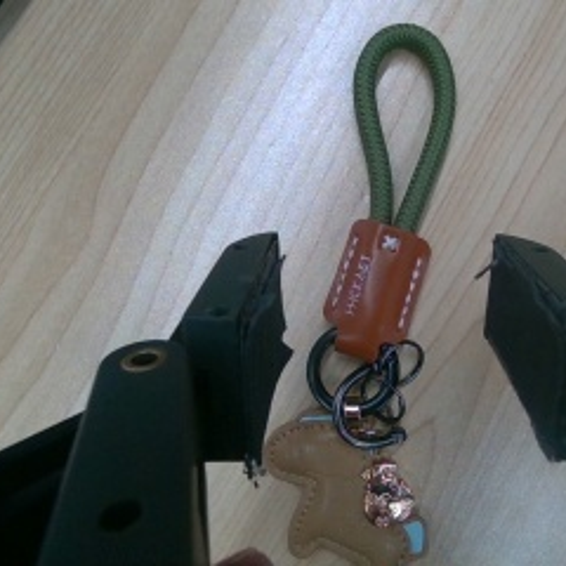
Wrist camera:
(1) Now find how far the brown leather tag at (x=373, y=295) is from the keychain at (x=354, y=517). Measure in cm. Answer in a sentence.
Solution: The segment joining the keychain at (x=354, y=517) and the brown leather tag at (x=373, y=295) has a length of 6.6 cm.
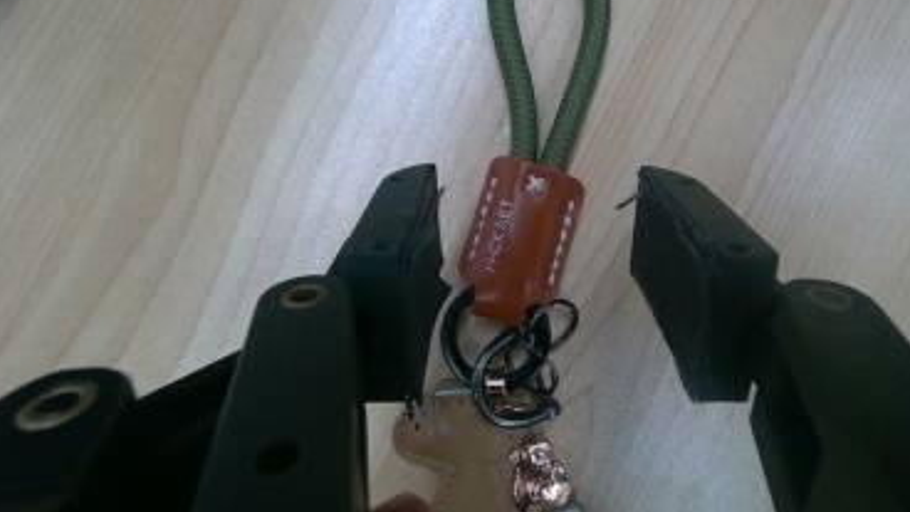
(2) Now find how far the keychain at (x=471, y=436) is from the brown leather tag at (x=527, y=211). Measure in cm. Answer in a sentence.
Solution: The segment joining the brown leather tag at (x=527, y=211) and the keychain at (x=471, y=436) has a length of 5.9 cm.
